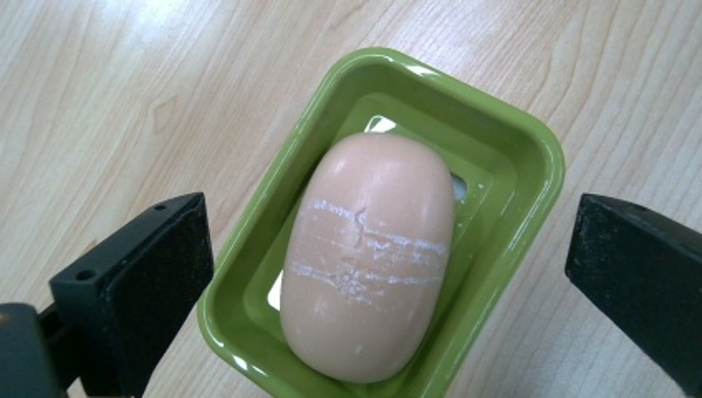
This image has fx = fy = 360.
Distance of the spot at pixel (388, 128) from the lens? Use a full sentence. The depth of the spot at pixel (388, 128) is 6.1 inches.
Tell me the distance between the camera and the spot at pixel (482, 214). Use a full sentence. The spot at pixel (482, 214) appears at a camera distance of 5.6 inches.
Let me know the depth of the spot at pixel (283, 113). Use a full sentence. The distance between the lens and the spot at pixel (283, 113) is 6.9 inches.
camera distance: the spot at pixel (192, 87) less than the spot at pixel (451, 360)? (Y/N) N.
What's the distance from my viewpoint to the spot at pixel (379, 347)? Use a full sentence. In camera coordinates, the spot at pixel (379, 347) has a depth of 4.8 inches.
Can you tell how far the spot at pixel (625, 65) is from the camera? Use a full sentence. The distance between the camera and the spot at pixel (625, 65) comes out to 6.0 inches.
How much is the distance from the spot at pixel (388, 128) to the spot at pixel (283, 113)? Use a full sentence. The straight-line distance between the spot at pixel (388, 128) and the spot at pixel (283, 113) is 2.1 inches.
